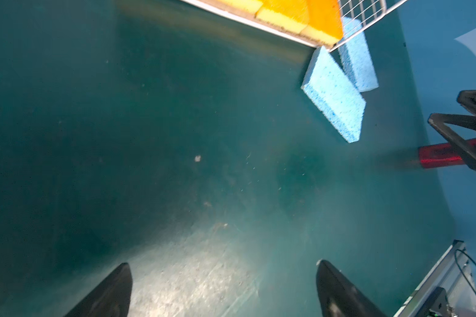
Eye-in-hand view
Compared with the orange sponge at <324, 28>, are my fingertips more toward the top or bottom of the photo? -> Bottom
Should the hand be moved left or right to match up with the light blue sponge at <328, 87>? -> Right
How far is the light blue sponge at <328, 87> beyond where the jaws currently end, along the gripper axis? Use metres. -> 0.22 metres
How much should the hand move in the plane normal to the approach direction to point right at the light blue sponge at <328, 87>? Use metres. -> Right: 0.15 metres / up: 0.04 metres
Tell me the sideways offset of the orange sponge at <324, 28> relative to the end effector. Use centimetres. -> Right: 13 centimetres
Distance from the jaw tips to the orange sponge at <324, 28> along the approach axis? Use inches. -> 9 inches
